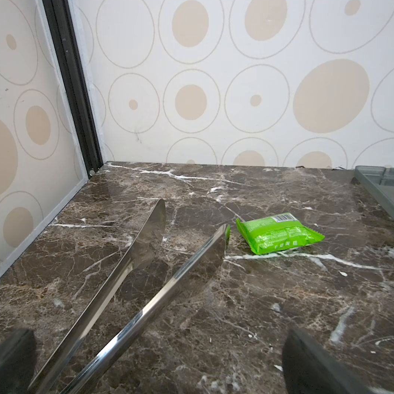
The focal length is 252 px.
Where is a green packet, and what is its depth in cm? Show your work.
Pixel: (278, 234)
Edge pixels: (278, 214), (282, 250)
Span in the image = √((282 - 278)² + (250 - 214)²) = 36 px
Real span ≈ 4.0 cm
Depth = focal length · real span / span in the image = 252 · 4.0 / 36 = 28.0 cm
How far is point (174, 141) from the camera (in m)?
0.51
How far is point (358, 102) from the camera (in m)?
0.40
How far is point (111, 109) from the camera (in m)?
0.51
